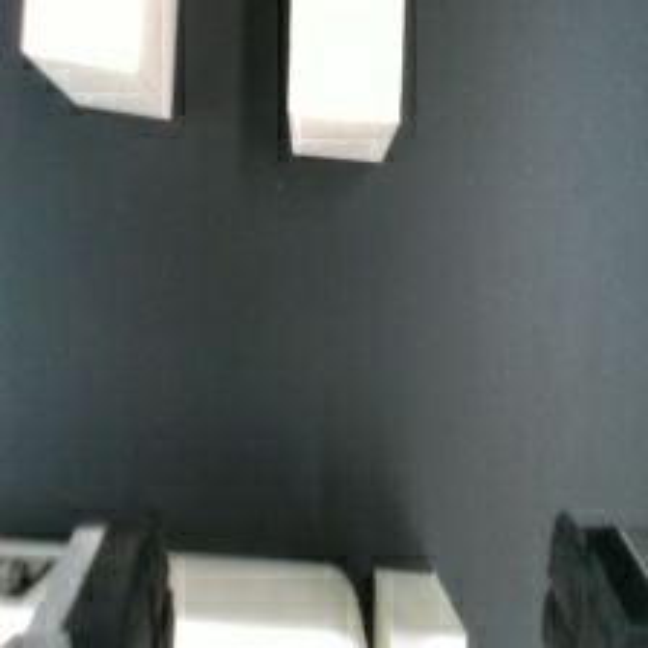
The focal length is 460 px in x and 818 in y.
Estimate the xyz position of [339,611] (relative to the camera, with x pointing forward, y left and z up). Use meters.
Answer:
(0.130, -0.003, -0.047)

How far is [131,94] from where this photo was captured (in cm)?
13.5

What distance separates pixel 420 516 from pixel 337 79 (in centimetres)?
8.4

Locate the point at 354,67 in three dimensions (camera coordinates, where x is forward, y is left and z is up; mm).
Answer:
(121, -7, 37)

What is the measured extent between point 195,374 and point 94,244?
1.58 inches

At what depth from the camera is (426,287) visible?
15.3 centimetres

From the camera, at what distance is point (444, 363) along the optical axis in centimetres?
15.3

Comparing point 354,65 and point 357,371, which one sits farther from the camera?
point 357,371

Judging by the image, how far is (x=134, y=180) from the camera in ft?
0.489

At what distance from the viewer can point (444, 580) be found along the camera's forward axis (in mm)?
152

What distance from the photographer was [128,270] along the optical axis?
0.487ft

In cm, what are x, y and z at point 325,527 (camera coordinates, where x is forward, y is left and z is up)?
(15.1, 0.1, -3.9)

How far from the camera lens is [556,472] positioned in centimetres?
15.5

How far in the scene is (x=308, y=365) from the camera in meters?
0.151

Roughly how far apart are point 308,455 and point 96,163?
0.285 ft

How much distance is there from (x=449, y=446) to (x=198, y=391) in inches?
3.30

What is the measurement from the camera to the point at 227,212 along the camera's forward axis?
150 mm

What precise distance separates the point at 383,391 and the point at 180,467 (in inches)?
2.66

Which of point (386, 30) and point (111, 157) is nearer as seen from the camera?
point (386, 30)

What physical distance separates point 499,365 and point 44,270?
0.491ft

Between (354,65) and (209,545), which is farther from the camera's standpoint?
(209,545)
